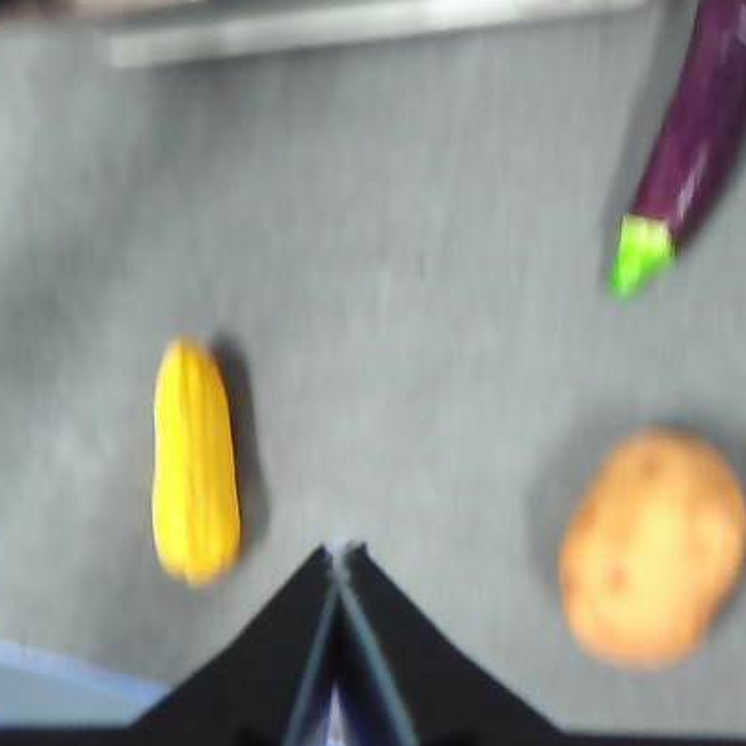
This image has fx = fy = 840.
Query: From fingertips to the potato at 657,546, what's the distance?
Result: 0.218 m
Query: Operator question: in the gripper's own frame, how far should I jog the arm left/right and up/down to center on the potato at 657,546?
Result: right 0.117 m; down 0.092 m
